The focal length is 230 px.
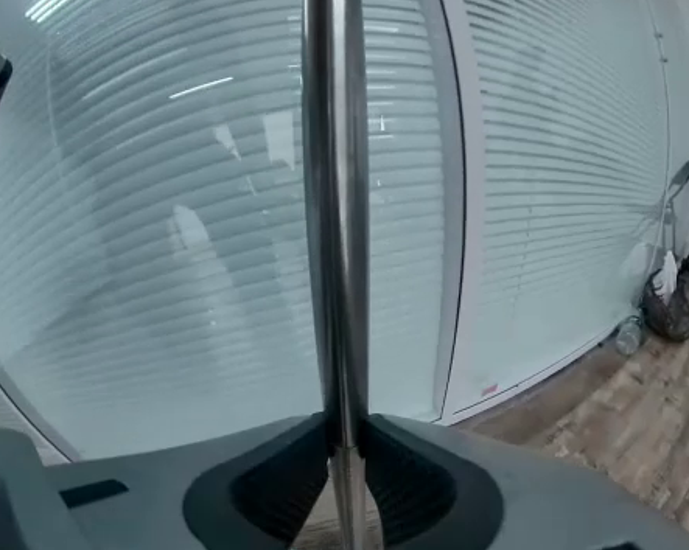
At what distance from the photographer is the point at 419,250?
13.17 inches

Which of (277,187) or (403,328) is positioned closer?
(277,187)

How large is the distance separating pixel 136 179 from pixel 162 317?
0.618 ft

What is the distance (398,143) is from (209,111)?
22.8cm

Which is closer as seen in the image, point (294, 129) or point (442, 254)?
point (294, 129)

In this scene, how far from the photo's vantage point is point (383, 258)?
32.8 cm

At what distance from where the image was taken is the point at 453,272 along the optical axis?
356 mm

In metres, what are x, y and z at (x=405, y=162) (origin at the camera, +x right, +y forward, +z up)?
(0.078, 0.289, 0.147)

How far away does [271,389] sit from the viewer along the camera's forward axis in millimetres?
362

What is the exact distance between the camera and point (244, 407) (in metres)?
0.362

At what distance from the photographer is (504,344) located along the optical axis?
0.444 metres

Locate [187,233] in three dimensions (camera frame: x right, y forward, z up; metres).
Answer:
(-0.193, 0.259, 0.054)

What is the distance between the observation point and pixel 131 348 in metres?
0.283

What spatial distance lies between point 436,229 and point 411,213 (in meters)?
0.047

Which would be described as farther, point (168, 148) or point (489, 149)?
point (489, 149)

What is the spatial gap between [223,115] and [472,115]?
1.019 ft

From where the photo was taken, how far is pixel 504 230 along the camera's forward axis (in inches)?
13.42

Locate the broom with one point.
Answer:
[335, 207]
